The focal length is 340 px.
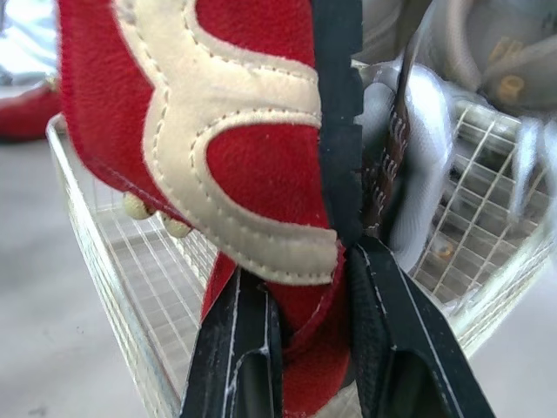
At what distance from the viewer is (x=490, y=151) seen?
13.4 cm

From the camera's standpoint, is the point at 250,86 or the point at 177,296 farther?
the point at 177,296

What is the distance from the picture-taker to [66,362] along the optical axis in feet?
0.652

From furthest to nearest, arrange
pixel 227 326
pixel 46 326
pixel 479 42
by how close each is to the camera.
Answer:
1. pixel 46 326
2. pixel 479 42
3. pixel 227 326

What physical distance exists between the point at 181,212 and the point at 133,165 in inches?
0.48

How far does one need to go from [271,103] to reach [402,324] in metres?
0.046

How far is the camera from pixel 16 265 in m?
0.250

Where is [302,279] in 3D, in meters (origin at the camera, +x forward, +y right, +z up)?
(0.068, 0.005, -0.014)

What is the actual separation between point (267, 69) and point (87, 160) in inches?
1.51

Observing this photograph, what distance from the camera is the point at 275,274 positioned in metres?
0.067

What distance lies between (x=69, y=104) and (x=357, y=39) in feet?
0.186

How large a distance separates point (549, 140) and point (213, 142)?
0.131 metres

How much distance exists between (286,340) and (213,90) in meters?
0.052

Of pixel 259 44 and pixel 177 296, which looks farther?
pixel 177 296

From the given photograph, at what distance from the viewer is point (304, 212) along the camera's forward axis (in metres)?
0.066

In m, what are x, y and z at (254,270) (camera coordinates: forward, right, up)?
(0.066, -0.004, -0.011)

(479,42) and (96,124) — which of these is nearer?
(96,124)

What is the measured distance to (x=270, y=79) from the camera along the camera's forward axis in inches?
2.41

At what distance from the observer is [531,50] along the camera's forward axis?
0.427ft

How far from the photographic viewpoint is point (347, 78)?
0.234ft

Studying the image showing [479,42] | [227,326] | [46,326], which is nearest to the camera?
[227,326]

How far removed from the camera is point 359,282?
0.070 m

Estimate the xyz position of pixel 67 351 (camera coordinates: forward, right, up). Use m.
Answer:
(0.204, -0.127, -0.085)
